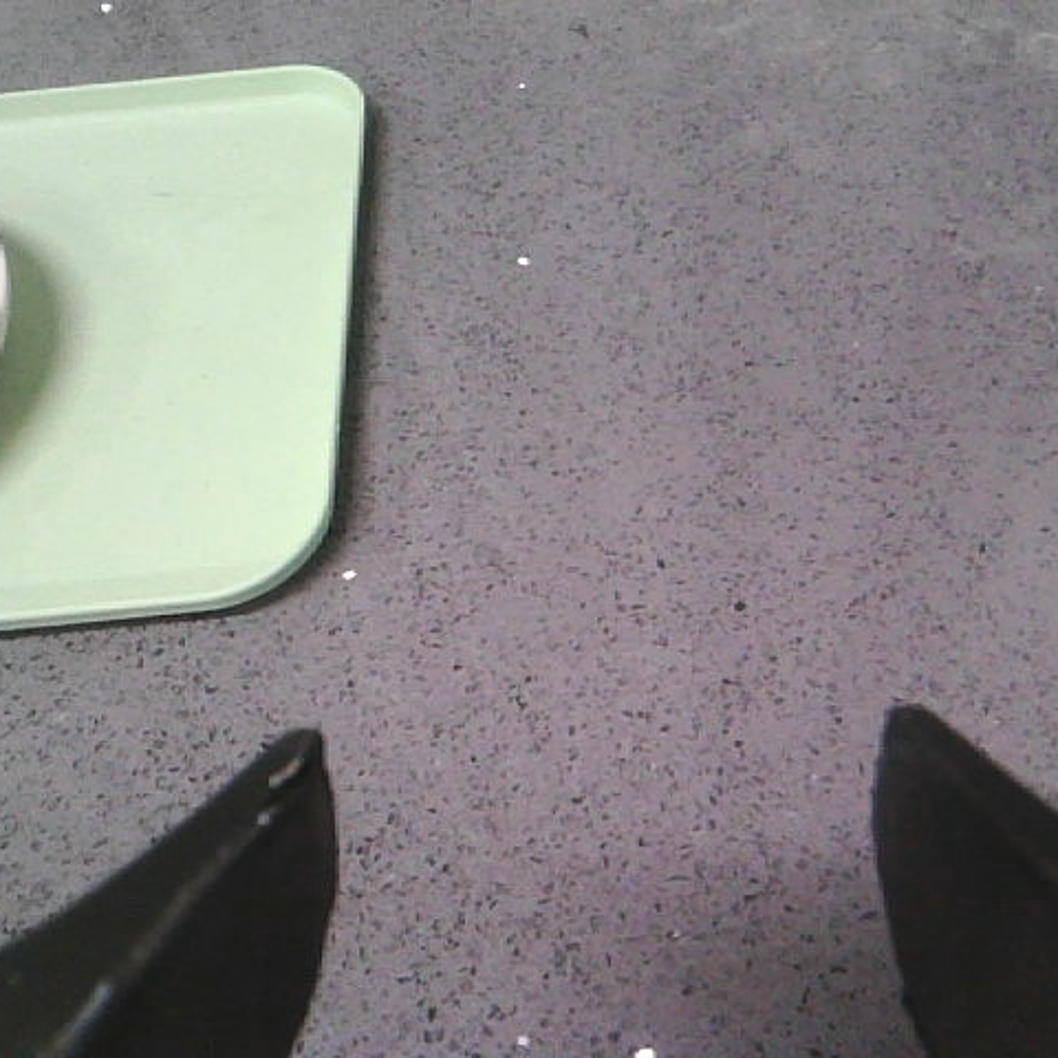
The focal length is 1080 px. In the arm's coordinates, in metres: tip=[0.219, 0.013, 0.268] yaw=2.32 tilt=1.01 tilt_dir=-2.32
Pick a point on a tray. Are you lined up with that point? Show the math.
Tray: pixel (142, 463)
Spot straight below the gripper: below the image
Gap right in the image ≈ -0.174 m
Gap up in the image ≈ 0.182 m
Image right, in the arm's axes = (cos(yaw), sin(yaw)) = (cos(2.32), sin(2.32)) = (-0.681, 0.732)
Image up, in the arm's axes = (-sin(yaw), cos(yaw)) = (-0.732, -0.681)
Move = gap right * image right + gap up * image up = -0.174 * (-0.681, 0.732) + 0.182 * (-0.732, -0.681) = (-0.015, -0.251) m
Target = tip + move = (0.219, 0.013) + (-0.015, -0.251) = (0.204, -0.238) m
Length of the move = sqrt((-0.015)^2 + (-0.251)^2) = 0.251 m
Lined up (within 0.02 m)? 0.251 >= 0.02, so no
